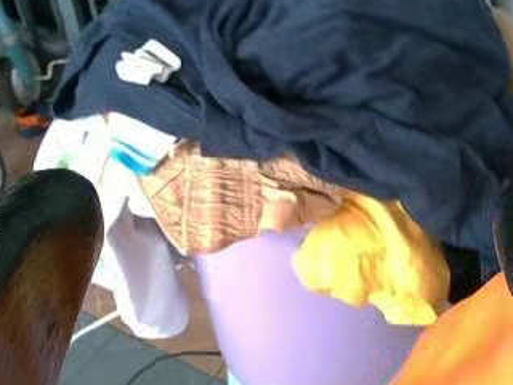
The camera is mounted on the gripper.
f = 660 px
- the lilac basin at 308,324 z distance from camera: 50.4 cm
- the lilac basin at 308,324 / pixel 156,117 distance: 20.6 cm
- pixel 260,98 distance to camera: 36.8 cm
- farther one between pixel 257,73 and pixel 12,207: Pixel 257,73
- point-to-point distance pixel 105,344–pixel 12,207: 101.3 cm
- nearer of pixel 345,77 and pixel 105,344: Pixel 345,77
